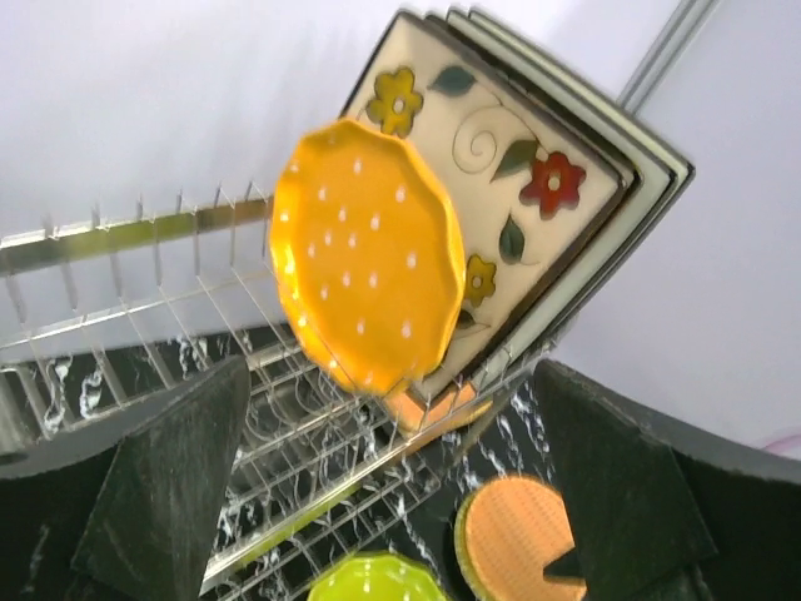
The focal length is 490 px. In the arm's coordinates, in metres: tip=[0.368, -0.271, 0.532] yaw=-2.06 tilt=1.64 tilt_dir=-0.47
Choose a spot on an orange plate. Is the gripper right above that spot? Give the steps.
Orange plate: pixel (366, 237)
Where the gripper would land: below the image
Error right in the image ≈ 0.006 m
Error up in the image ≈ 0.189 m
Image right, in the arm's axes = (cos(yaw), sin(yaw)) = (cos(-2.06), sin(-2.06)) = (-0.470, -0.883)
Image up, in the arm's axes = (-sin(yaw), cos(yaw)) = (0.883, -0.470)
Move = error right × image right + error up × image up = 0.006 × (-0.470, -0.883) + 0.189 × (0.883, -0.470) = (0.164, -0.094) m
Goal = tip + move = (0.368, -0.271) + (0.164, -0.094) = (0.532, -0.365) m
Length of the move = √(0.164² + (-0.094)²) = 0.189 m
Lined up (within 0.02 m)? 0.189 ≥ 0.02, so no
